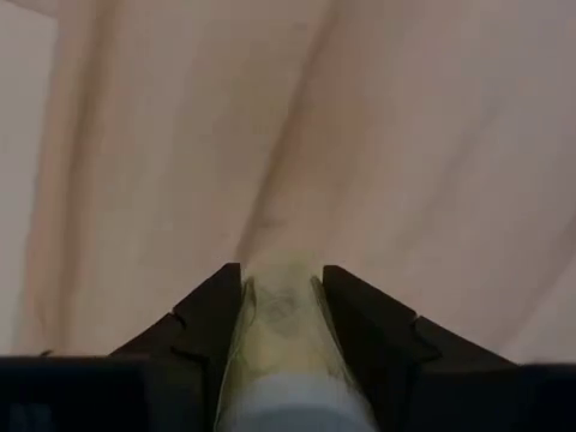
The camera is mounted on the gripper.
1. How much distance separates the camera from the surface at (413, 84)? Use a full sentence.
The camera is separated from the surface at (413, 84) by 152 millimeters.
2. Tell me how far into the scene the surface at (42, 220) sits, measured from the camera. Use a full sentence.
The image puts the surface at (42, 220) at a depth of 164 millimeters.
3. Is the pale bottle at (279, 330) or is the surface at (13, 114) the farther one from the camera? Use a full sentence.
Checking the pale bottle at (279, 330) against the surface at (13, 114), the farther from the camera turns out to be the surface at (13, 114).
4. Does the surface at (151, 58) or the surface at (274, 211) sit farther from the camera? Use a full sentence.
When the surface at (151, 58) and the surface at (274, 211) are compared by camera distance, the farther is the surface at (274, 211).
